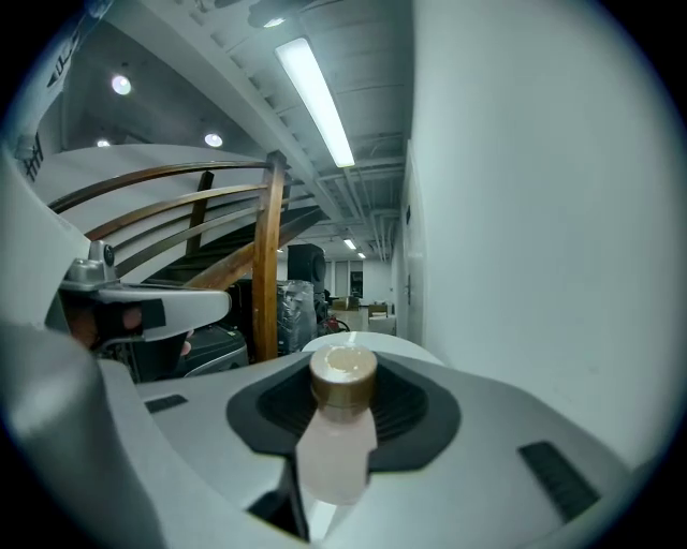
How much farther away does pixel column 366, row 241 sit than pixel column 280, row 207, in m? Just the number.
2.65

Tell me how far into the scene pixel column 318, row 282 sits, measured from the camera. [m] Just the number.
2.67

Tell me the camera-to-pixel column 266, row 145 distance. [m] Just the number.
1.16

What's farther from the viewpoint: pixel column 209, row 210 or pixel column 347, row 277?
pixel column 347, row 277

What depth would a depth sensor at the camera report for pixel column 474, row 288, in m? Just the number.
0.37

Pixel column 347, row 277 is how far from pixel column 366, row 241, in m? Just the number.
1.33

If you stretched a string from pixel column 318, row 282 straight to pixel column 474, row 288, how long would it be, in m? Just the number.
2.43

